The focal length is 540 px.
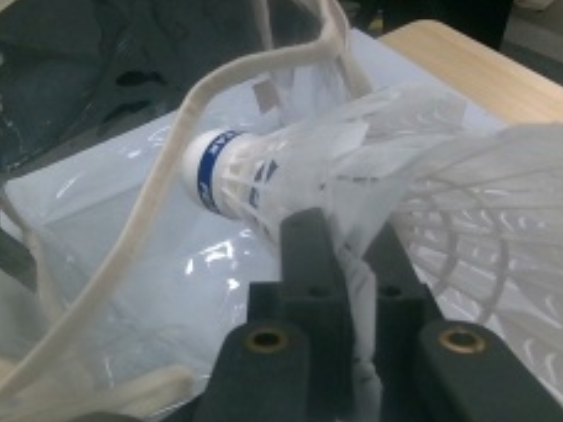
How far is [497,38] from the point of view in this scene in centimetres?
136.8

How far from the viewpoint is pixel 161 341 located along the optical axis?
13.79 inches

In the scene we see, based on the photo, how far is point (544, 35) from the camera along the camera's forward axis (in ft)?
5.703

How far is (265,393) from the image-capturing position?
0.060m

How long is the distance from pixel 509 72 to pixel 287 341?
54.2 centimetres

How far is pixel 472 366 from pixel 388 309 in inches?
0.61

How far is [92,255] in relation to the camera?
0.414 metres

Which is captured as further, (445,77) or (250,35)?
(445,77)

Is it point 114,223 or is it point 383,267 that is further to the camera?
point 114,223

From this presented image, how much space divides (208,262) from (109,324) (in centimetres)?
8.1

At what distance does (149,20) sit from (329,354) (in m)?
0.341

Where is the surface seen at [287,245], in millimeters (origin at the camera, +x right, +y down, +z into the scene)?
(1, 6, 95)

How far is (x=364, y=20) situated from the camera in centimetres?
148.2

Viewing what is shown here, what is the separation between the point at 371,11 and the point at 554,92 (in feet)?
3.417

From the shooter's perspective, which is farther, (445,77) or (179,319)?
(445,77)

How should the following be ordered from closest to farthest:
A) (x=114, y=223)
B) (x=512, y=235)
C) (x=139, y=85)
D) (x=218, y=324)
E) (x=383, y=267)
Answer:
(x=383, y=267), (x=512, y=235), (x=218, y=324), (x=139, y=85), (x=114, y=223)

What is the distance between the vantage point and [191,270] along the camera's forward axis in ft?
1.286

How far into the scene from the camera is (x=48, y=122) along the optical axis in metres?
0.367

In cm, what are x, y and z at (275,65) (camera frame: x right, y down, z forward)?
(-0.2, -6.0, 22.0)

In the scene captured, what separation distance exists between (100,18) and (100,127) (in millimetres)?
84

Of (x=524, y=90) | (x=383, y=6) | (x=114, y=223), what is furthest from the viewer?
(x=383, y=6)

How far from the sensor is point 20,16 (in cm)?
30.3

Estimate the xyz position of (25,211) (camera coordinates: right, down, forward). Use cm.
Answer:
(-22.0, 0.0, 46.2)
